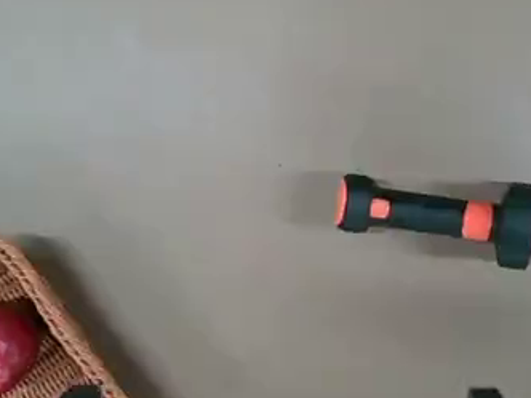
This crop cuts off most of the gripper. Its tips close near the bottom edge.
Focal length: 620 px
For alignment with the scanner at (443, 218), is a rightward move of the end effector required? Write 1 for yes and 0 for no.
1
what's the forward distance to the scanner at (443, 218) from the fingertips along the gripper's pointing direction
35.7 centimeters in the pointing direction.
